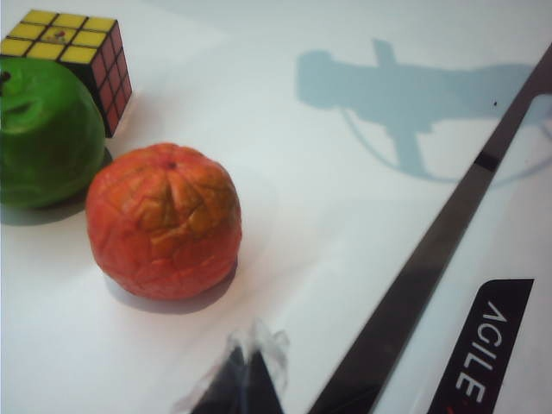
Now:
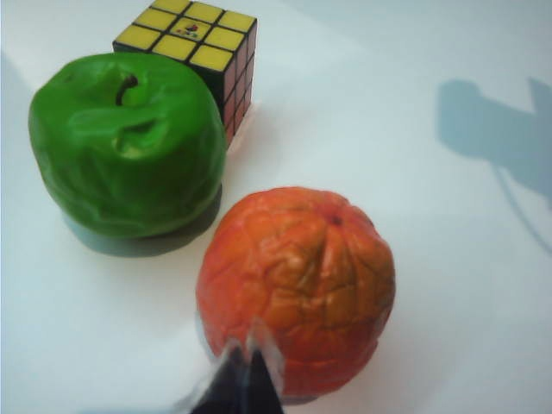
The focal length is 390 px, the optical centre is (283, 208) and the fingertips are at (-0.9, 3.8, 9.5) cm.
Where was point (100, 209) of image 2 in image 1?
[2, 180]
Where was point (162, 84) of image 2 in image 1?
[34, 76]
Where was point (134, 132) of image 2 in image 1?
[13, 113]
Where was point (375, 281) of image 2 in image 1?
[216, 194]
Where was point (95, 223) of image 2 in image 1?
[2, 195]
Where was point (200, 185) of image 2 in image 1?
[81, 150]
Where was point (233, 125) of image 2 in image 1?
[115, 110]
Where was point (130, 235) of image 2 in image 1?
[31, 202]
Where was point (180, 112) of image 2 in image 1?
[51, 94]
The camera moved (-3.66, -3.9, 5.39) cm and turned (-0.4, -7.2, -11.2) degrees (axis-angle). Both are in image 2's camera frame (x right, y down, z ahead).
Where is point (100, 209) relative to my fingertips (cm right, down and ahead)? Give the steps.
Match in image 1: (2, 180)
Lens distortion: small
Without the rotation = (2, 180) rotated by (0.4, 7.2, 11.2) degrees = (80, 134)
Parallax in y = 134 - 209 = -75 px
Pixels from centre = 134 - 208 = -74 px
Depth = (focal length * move down - pixels from centre * move ahead) / parallax = (390 * (-3.9) - (-74) * 5.39) / (-75) = (-1521 - (-398.86)) / (-75) = -1122.14 / (-75) = 15.0 cm
Right of the camera = (x - centre x) * depth / focal length = (100 - 283) * 15.0 / 390 = -7.0 cm
Down from the camera = (y - centre y) * depth / focal length = (209 - 208) * 15.0 / 390 = 0.0 cm
Offset = (right, down, depth) - fingertips = (-7.0, 0.0, 15.0) - (-0.9, 3.8, 9.5) = (-6.1, -3.8, 5.5) cm
Between the fingers? no
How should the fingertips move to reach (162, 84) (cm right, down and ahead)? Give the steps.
Match in image 1: (34, 76)
Lens distortion: small
Without the rotation = (34, 76) rotated by (0.4, 7.2, 11.2) degrees = (125, 43)
Parallax in y = 43 - 84 = -41 px
Pixels from centre = 43 - 208 = -165 px
Depth = (focal length * move down - pixels from centre * move ahead) / parallax = (390 * (-3.9) - (-165) * 5.39) / (-41) = (-1521 - (-889.35)) / (-41) = -631.65 / (-41) = 15.4 cm
Right of the camera = (x - centre x) * depth / focal length = (162 - 283) * 15.4 / 390 = -4.8 cm
Down from the camera = (y - centre y) * depth / focal length = (84 - 208) * 15.4 / 390 = -4.9 cm
Offset = (right, down, depth) - fingertips = (-4.8, -4.9, 15.4) - (-0.9, 3.8, 9.5) = (-3.9, -8.7, 5.9) cm
Between the fingers? no
